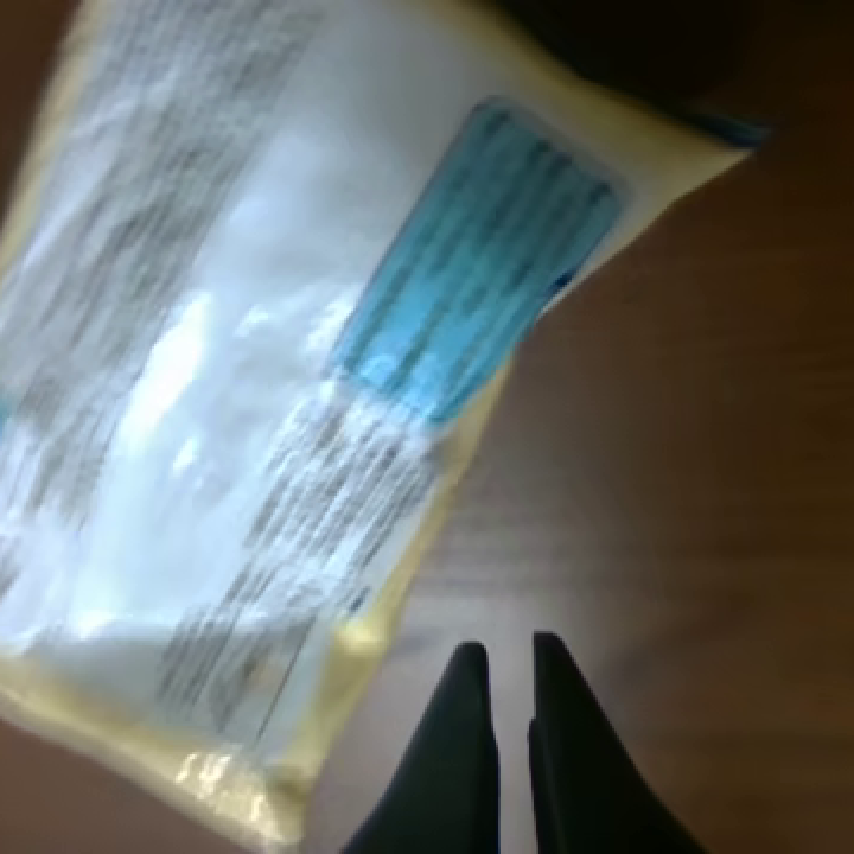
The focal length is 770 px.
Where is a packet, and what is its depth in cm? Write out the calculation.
Position in the image: (335, 179)
Endpoints: (6, 225), (456, 481)
Size in pixels = √((456 - 6)² + (481 - 225)²) = 518 px
Actual size ≈ 12.7 cm
Depth = focal length · actual size / size in pixels = 770 · 12.7 / 518 = 18.9 cm
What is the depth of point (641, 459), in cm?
20.8
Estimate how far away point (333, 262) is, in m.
0.181
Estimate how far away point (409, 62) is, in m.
0.168
